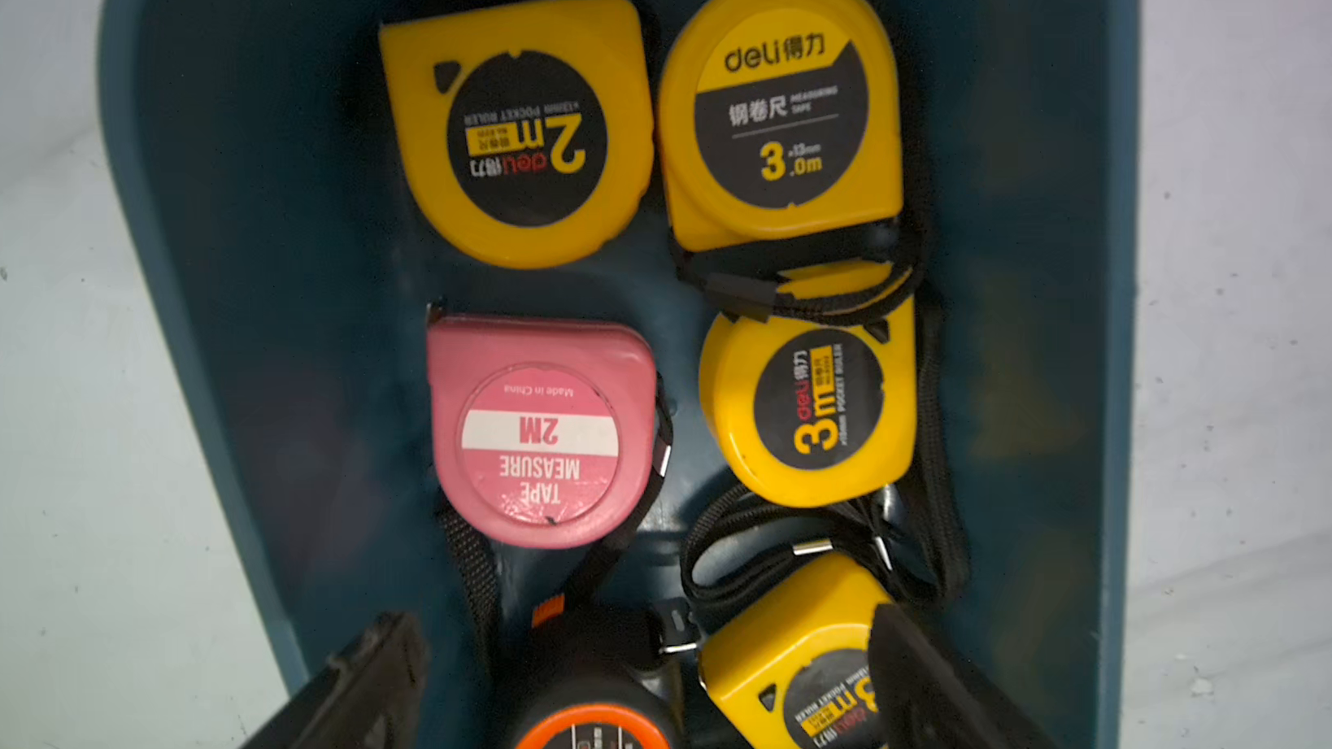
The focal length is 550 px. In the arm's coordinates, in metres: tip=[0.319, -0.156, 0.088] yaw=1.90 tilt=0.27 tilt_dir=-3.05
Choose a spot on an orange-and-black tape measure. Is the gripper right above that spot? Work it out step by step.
Orange-and-black tape measure: pixel (587, 748)
Spot straight below the gripper: (610, 479)
Gap right in the picture ≈ -0.008 m
Gap up in the picture ≈ -0.063 m
Picture right, in the arm's axes = (cos(yaw), sin(yaw)) = (cos(1.90), sin(1.90)) = (-0.323, 0.946)
Picture up, in the arm's axes = (-sin(yaw), cos(yaw)) = (-0.946, -0.323)
Move = gap right × picture right + gap up × picture up = -0.008 × (-0.323, 0.946) + (-0.063) × (-0.946, -0.323) = (0.062, 0.013) m
Goal = tip + move = (0.319, -0.156) + (0.062, 0.013) = (0.381, -0.143) m
Distance to move = √(0.062² + 0.013²) = 0.063 m
Lined up (within 0.02 m)? 0.063 ≥ 0.02, so no
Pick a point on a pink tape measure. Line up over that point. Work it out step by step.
Pink tape measure: pixel (540, 431)
Spot straight below the gripper: (610, 479)
Gap right in the picture ≈ -0.018 m
Gap up in the picture ≈ 0.012 m
Picture right, in the arm's axes = (cos(yaw), sin(yaw)) = (cos(1.90), sin(1.90)) = (-0.323, 0.946)
Picture up, in the arm's axes = (-sin(yaw), cos(yaw)) = (-0.946, -0.323)
Move = gap right × picture right + gap up × picture up = -0.018 × (-0.323, 0.946) + 0.012 × (-0.946, -0.323) = (-0.006, -0.021) m
Goal = tip + move = (0.319, -0.156) + (-0.006, -0.021) = (0.313, -0.177) m
Distance to move = √((-0.006)² + (-0.021)²) = 0.022 m
Lined up before the move (within 0.02 m)? 0.022 ≥ 0.02, so no
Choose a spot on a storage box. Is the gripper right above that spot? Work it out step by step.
Storage box: pixel (219, 185)
Spot straight below the gripper: (610, 479)
Gap right in the picture ≈ -0.072 m
Gap up in the picture ≈ 0.071 m
Picture right, in the arm's axes = (cos(yaw), sin(yaw)) = (cos(1.90), sin(1.90)) = (-0.323, 0.946)
Picture up, in the arm's axes = (-sin(yaw), cos(yaw)) = (-0.946, -0.323)
Move = gap right × picture right + gap up × picture up = -0.072 × (-0.323, 0.946) + 0.071 × (-0.946, -0.323) = (-0.044, -0.091) m
Goal = tip + move = (0.319, -0.156) + (-0.044, -0.091) = (0.275, -0.247) m
Distance to move = √((-0.044)² + (-0.091)²) = 0.101 m
Lined up (within 0.02 m)? 0.101 ≥ 0.02, so no
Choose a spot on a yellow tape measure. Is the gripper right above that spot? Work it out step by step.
Yellow tape measure: pixel (805, 685)
Spot straight below the gripper: (610, 479)
Gap right in the picture ≈ 0.051 m
Gap up in the picture ≈ -0.054 m
Picture right, in the arm's axes = (cos(yaw), sin(yaw)) = (cos(1.90), sin(1.90)) = (-0.323, 0.946)
Picture up, in the arm's axes = (-sin(yaw), cos(yaw)) = (-0.946, -0.323)
Move = gap right × picture right + gap up × picture up = 0.051 × (-0.323, 0.946) + (-0.054) × (-0.946, -0.323) = (0.035, 0.066) m
Goal = tip + move = (0.319, -0.156) + (0.035, 0.066) = (0.354, -0.090) m
Distance to move = √(0.035² + 0.066²) = 0.075 m
Lined up (within 0.02 m)? 0.075 ≥ 0.02, so no
